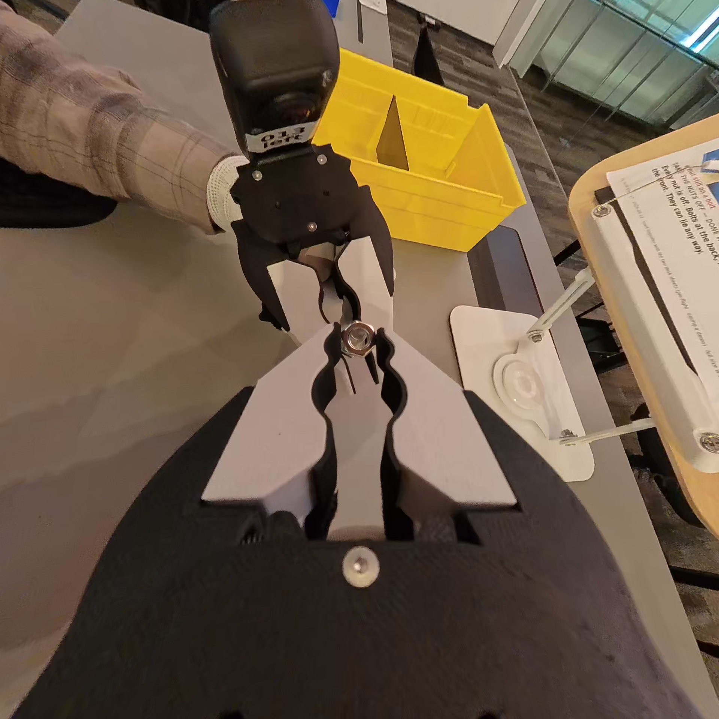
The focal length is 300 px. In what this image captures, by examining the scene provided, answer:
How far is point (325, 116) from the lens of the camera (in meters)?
0.442

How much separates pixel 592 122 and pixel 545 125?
1158 mm

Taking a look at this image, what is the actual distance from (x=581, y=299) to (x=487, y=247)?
2434 millimetres

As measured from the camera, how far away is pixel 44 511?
209 mm

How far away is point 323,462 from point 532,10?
5.670 metres

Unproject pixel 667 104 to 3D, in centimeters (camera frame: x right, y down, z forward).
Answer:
(430.3, -356.9, 421.9)

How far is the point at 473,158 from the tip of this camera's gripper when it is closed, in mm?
466

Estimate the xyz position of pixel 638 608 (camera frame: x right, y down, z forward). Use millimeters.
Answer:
(290, 259, 313)

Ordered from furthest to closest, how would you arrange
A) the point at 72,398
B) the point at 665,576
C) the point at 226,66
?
the point at 665,576
the point at 72,398
the point at 226,66

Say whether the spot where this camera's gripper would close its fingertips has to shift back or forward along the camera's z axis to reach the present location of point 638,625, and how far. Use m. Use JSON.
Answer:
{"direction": "back", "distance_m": 0.106}

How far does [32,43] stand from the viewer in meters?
0.212

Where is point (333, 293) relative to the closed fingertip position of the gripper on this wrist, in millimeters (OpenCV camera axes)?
(-31, -63, 202)

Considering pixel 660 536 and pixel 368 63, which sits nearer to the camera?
pixel 368 63

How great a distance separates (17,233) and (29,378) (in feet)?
0.479

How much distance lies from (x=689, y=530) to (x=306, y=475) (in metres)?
2.808

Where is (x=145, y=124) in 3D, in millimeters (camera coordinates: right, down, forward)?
(-158, -173, 222)

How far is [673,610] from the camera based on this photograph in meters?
0.325

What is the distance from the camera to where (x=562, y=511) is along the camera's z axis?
62mm

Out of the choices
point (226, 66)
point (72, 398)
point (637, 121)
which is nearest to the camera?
point (226, 66)

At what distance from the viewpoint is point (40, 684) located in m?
0.041

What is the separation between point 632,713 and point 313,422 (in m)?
0.069

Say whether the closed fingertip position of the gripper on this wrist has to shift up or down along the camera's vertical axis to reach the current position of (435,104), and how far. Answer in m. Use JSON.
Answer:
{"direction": "up", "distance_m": 0.360}

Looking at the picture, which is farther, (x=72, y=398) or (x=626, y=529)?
(x=626, y=529)

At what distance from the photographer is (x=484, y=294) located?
43.7 cm

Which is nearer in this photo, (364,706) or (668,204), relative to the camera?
(364,706)

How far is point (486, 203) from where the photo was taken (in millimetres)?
369

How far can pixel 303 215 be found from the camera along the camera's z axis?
0.592ft
